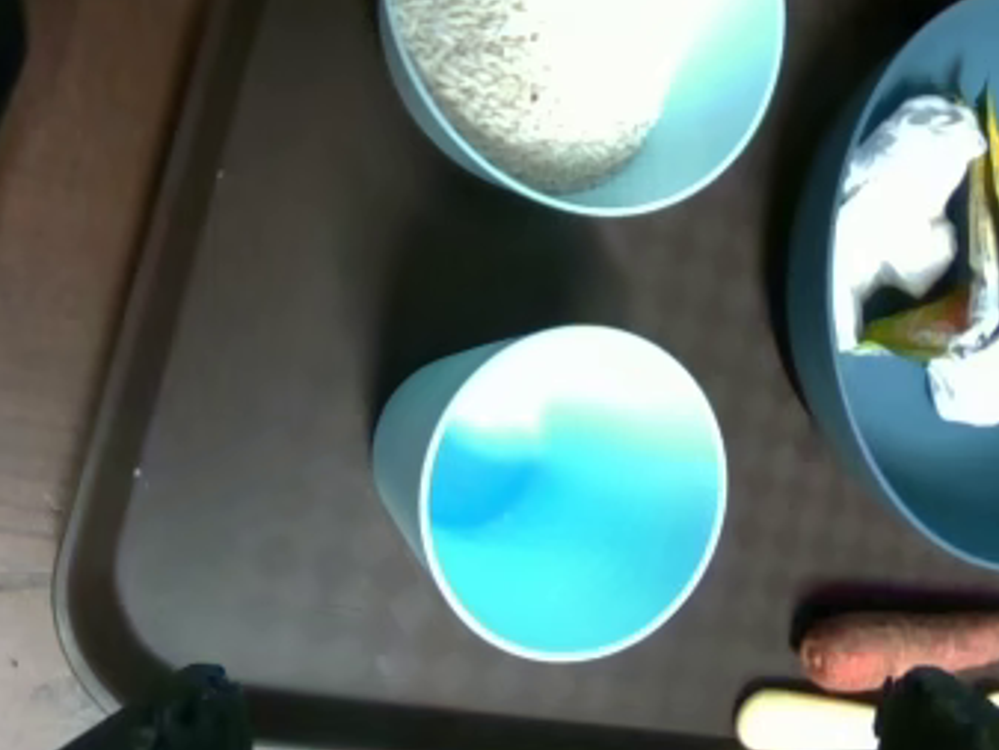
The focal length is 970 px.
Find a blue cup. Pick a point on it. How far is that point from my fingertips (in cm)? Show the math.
Where the fingertips would meet: pixel (548, 721), depth ≈ 9.5 cm
Blue cup: pixel (546, 440), depth ≈ 29.5 cm
Forward = object depth - fingertip depth = 29.5 - 9.5 = 20.0 cm
Right of the fingertips ≈ -0.3 cm
Down from the fingertips ≈ -1.6 cm
Distance = √(forward² + right² + down²) = √(20.0² + (-0.3)² + (-1.6)²) = 20.1 cm
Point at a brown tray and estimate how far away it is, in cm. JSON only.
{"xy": [345, 262], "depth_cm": 27.6}
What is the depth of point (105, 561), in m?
0.25
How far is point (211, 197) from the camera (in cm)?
25.9
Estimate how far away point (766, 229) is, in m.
0.34
